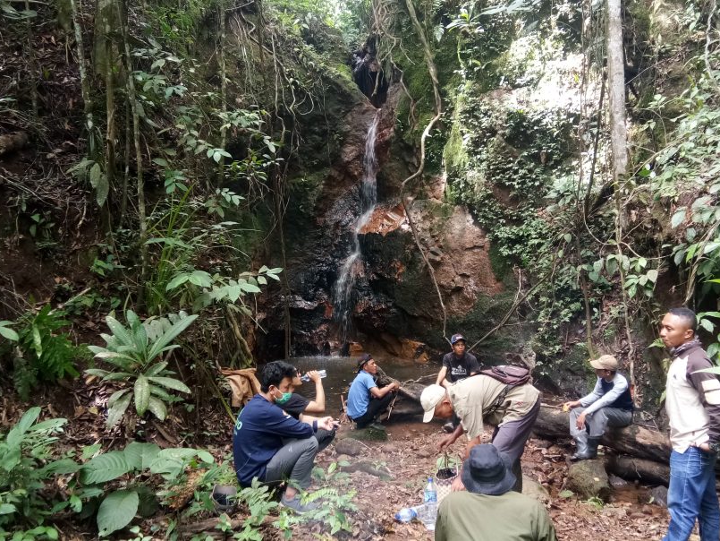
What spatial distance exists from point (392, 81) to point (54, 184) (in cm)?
825

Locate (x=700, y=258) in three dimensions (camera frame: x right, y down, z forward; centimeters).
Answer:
(343, -12, 457)

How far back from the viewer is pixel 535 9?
8450mm

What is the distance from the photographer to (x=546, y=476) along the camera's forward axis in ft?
16.7

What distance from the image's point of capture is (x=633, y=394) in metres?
5.90

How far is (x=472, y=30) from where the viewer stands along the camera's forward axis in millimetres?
9379

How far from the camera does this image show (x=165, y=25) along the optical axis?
6.41m

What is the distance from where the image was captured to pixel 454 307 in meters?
8.97

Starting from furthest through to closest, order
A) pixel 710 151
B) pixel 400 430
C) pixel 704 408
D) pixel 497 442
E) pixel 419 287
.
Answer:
pixel 419 287, pixel 400 430, pixel 710 151, pixel 497 442, pixel 704 408

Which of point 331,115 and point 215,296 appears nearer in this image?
point 215,296

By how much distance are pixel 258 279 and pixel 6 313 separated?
7.06ft

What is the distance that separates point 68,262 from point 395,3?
344 inches

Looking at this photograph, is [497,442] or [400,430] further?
[400,430]

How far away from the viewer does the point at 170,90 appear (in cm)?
520

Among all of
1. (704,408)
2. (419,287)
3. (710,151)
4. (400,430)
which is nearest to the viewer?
(704,408)

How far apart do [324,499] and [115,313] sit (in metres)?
2.71

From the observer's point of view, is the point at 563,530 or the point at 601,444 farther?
the point at 601,444

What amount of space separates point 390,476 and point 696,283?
3.83 m

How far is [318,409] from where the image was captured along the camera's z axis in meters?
4.51

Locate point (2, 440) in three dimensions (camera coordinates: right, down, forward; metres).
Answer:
(-2.51, 1.19, 3.47)

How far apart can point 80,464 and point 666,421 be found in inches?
232

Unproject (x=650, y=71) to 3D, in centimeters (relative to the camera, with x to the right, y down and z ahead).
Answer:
(461, -315, 723)

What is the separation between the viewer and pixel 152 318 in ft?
13.4
